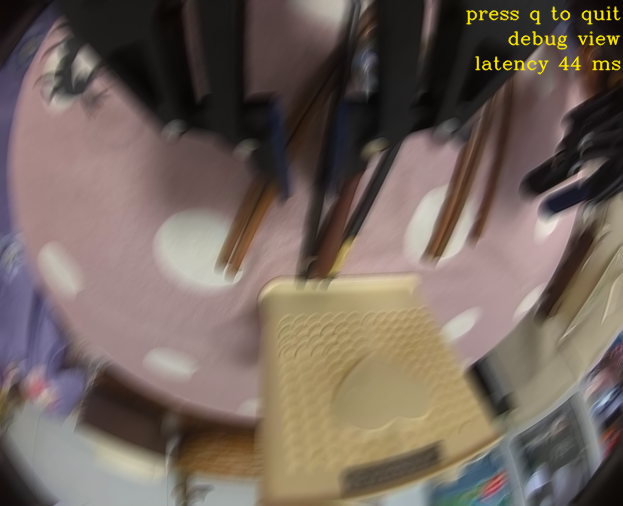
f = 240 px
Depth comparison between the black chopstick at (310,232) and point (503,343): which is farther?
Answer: point (503,343)
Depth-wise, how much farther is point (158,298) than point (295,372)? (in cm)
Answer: 6
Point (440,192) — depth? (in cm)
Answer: 15
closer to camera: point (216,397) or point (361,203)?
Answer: point (361,203)
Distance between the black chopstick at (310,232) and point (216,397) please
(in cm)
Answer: 34
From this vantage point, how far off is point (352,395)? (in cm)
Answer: 11
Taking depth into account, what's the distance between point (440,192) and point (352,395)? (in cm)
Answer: 14
